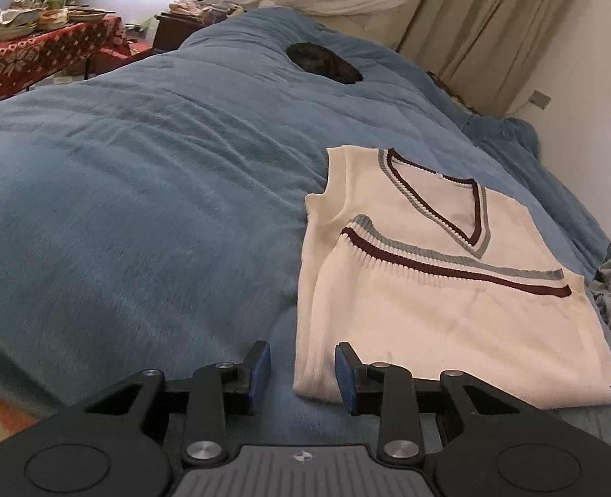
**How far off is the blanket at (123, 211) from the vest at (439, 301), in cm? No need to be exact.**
22 cm.

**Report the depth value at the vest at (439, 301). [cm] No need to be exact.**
24 cm.

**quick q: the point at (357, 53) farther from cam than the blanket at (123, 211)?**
Yes.

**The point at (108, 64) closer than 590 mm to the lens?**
No.

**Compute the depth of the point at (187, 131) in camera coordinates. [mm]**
285 mm.

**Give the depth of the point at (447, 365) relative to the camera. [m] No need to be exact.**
0.18 m.

